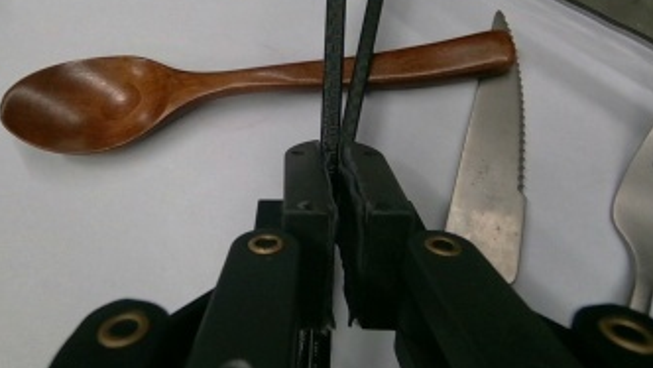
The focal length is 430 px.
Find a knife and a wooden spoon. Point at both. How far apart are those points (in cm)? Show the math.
Knife: at (488, 166), depth: about 13.0 cm
Wooden spoon: at (168, 89), depth: about 15.5 cm
Offset in the image plane: about 10.8 cm
Depth offset = 15.5 - 13.0 = 2.5 cm
Straight-line distance = sqrt(offset in the image plane^2 + depth offset^2) = sqrt(10.8^2 + 2.5^2) = 11.1 cm
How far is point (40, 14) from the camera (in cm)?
20.5
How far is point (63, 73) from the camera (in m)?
0.161
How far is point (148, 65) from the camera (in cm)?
16.0
